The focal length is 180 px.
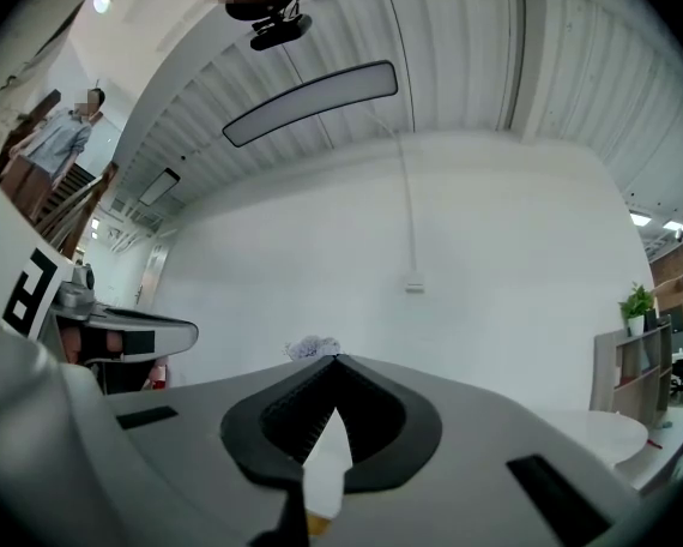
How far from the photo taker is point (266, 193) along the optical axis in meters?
1.52

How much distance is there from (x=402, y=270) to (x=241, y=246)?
1260mm

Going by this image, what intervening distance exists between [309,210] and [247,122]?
2.491 ft

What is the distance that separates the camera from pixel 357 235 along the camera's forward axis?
1049 millimetres

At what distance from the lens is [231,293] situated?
48.65 inches

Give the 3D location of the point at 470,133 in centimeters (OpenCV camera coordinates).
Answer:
(104.5, -110.3, 103.5)

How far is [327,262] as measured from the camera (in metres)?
1.05

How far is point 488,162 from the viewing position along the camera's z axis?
911 millimetres

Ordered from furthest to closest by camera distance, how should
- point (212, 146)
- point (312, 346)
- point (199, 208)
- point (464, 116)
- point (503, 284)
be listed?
point (199, 208)
point (212, 146)
point (464, 116)
point (503, 284)
point (312, 346)

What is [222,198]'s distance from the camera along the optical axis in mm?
1844

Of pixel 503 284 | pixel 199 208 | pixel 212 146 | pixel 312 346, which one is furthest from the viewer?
pixel 199 208

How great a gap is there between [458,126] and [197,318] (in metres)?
2.75

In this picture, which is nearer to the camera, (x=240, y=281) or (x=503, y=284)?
(x=503, y=284)

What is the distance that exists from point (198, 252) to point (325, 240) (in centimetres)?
152.7

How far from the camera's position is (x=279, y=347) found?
96.9cm

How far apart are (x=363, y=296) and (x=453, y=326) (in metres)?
0.45

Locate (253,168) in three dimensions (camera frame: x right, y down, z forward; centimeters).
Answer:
(-99.6, -118.5, 172.8)

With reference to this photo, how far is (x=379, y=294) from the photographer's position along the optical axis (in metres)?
0.90

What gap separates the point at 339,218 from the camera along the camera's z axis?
113.6 centimetres

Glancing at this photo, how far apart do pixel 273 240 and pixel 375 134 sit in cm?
124.9

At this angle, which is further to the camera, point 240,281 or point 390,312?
point 240,281

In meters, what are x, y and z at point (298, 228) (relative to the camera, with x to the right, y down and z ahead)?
(-0.299, -0.316, 1.222)

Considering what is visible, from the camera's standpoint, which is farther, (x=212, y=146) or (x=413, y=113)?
(x=212, y=146)
